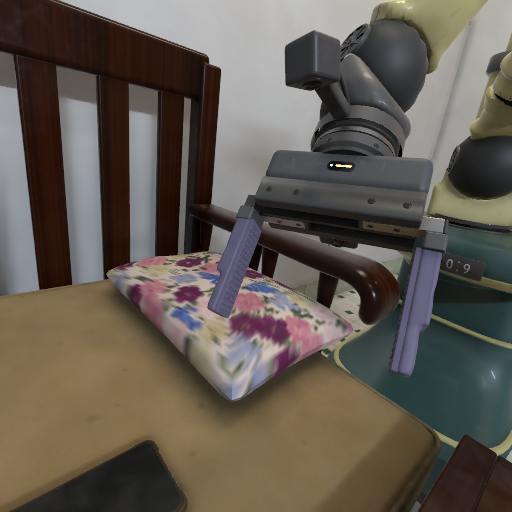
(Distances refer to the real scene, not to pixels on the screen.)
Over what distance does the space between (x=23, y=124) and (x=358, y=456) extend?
0.714m

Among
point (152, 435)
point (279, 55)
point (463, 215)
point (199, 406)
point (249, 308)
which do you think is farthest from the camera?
point (279, 55)

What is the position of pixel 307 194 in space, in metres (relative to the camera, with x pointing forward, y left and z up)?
(0.208, -0.035, 0.042)

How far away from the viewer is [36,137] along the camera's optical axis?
54.8 cm

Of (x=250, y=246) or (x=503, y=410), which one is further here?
(x=503, y=410)

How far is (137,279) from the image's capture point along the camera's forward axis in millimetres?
533

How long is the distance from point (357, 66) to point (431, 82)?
6.123 feet

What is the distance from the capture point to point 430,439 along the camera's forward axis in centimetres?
36.1

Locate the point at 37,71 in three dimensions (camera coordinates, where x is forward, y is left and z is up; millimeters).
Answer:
(522, 376, 318)

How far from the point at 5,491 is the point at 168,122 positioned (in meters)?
0.667

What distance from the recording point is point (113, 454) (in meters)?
0.296

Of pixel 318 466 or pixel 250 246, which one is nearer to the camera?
pixel 250 246

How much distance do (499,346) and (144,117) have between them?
93.1cm

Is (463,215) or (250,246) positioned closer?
(250,246)

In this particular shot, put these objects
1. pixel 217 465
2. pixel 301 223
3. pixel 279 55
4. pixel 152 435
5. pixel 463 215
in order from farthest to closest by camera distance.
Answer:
pixel 279 55 → pixel 463 215 → pixel 152 435 → pixel 217 465 → pixel 301 223

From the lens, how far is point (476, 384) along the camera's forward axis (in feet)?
1.925

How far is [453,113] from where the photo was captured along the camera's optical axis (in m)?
1.849

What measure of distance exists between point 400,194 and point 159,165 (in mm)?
636

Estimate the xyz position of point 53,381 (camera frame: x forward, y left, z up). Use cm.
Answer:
(37.3, 24.9, -15.4)

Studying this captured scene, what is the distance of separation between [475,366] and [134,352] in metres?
0.638

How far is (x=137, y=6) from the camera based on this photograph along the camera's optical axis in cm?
67.9

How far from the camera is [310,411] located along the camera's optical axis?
0.378 m

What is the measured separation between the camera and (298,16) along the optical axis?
3.163 ft
